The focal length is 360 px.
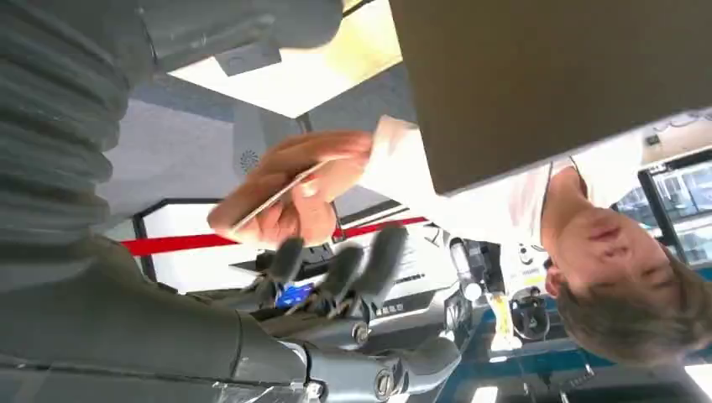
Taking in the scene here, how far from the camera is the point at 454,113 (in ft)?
0.762

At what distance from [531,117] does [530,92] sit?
0.64 inches

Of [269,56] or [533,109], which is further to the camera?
[269,56]

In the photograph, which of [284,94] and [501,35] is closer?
[501,35]

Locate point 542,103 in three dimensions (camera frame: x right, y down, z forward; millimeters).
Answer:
(103, -55, 199)

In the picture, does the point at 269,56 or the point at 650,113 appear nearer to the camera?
the point at 650,113

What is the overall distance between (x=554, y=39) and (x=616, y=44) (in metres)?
0.031

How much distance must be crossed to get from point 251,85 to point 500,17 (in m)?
0.368

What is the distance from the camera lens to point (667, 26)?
0.177 metres

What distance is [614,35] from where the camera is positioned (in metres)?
0.189

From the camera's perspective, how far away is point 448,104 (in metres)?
0.237

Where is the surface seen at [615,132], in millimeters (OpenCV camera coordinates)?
(126, -35, 176)

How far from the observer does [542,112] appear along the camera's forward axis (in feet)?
0.650

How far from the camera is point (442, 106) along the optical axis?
0.240 metres

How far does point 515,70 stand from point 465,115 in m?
0.038

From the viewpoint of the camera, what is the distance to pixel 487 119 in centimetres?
21.6

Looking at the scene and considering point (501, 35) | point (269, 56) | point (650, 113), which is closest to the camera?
point (650, 113)

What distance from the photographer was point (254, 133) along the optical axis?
6.162ft

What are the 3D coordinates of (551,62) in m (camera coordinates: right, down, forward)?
(0.110, -0.080, 0.204)

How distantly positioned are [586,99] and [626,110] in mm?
19

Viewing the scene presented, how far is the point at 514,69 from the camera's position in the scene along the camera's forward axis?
215 mm

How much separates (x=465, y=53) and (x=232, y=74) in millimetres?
311

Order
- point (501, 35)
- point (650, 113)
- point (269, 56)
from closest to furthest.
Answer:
1. point (650, 113)
2. point (501, 35)
3. point (269, 56)
